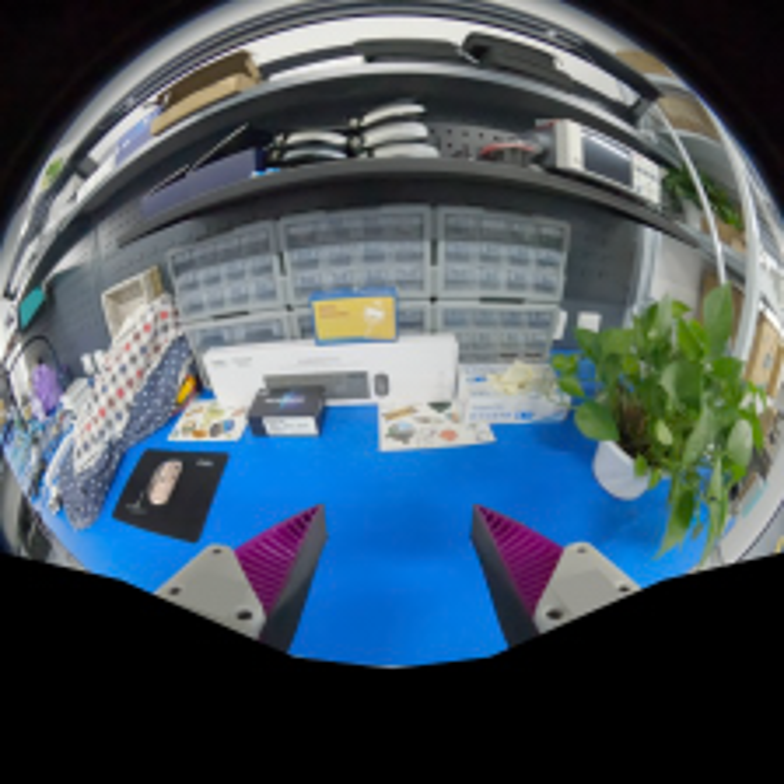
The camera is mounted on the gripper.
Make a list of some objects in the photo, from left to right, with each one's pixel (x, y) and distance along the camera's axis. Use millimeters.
- computer mouse: [162, 481]; 435 mm
- black mouse pad: [187, 512]; 405 mm
- dark blue box: [201, 180]; 357 mm
- sticker sheet: [204, 418]; 621 mm
- clear plastic drawer cabinet: [236, 271]; 539 mm
- clear plastic drawer cabinet: [243, 330]; 611 mm
- small black box: [295, 411]; 552 mm
- yellow box: [351, 316]; 534 mm
- clear plastic drawer cabinet: [386, 246]; 525 mm
- clear plastic drawer cabinet: [414, 316]; 606 mm
- sticker sheet: [425, 425]; 584 mm
- clear plastic drawer cabinet: [481, 253]; 532 mm
- clear plastic drawer cabinet: [484, 334]; 631 mm

